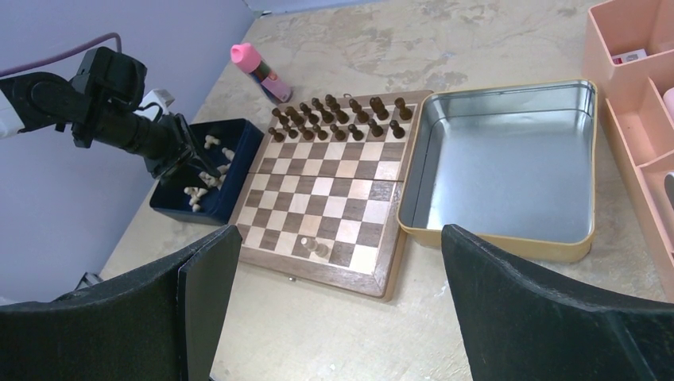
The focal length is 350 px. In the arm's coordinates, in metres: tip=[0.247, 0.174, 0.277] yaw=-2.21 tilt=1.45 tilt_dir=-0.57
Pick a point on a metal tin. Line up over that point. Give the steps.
Metal tin: pixel (499, 178)
Where the gripper would land: (467, 328)
Gap right in the image ≈ 0.065 m
Gap up in the image ≈ 0.158 m
Image right, in the arm's axes = (cos(yaw), sin(yaw)) = (cos(-2.21), sin(-2.21)) = (-0.597, -0.803)
Image up, in the arm's axes = (-sin(yaw), cos(yaw)) = (0.803, -0.597)
Move = gap right × image right + gap up × image up = 0.065 × (-0.597, -0.803) + 0.158 × (0.803, -0.597) = (0.088, -0.147) m
Goal = tip + move = (0.247, 0.174) + (0.088, -0.147) = (0.335, 0.027) m
Distance to move = √(0.088² + (-0.147)²) = 0.171 m
Lined up to begin with (within 0.02 m)? 0.171 ≥ 0.02, so no
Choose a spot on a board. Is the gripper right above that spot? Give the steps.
Board: pixel (321, 190)
Where the gripper would land: (467, 328)
Gap right in the image ≈ -0.159 m
Gap up in the image ≈ 0.192 m
Image right, in the arm's axes = (cos(yaw), sin(yaw)) = (cos(-2.21), sin(-2.21)) = (-0.597, -0.803)
Image up, in the arm's axes = (-sin(yaw), cos(yaw)) = (0.803, -0.597)
Move = gap right × image right + gap up × image up = -0.159 × (-0.597, -0.803) + 0.192 × (0.803, -0.597) = (0.249, 0.013) m
Goal = tip + move = (0.247, 0.174) + (0.249, 0.013) = (0.496, 0.187) m
Distance to move = √(0.249² + 0.013²) = 0.249 m
Lined up (within 0.02 m)? 0.249 ≥ 0.02, so no
